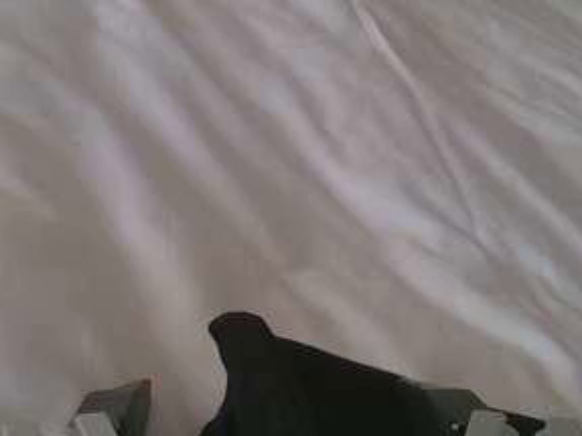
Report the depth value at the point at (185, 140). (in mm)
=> 374 millimetres
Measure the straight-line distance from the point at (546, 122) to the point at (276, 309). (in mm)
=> 375 millimetres
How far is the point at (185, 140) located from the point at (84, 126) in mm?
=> 50 millimetres
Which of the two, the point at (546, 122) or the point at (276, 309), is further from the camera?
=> The point at (546, 122)
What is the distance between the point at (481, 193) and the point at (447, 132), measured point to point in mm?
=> 63 millimetres
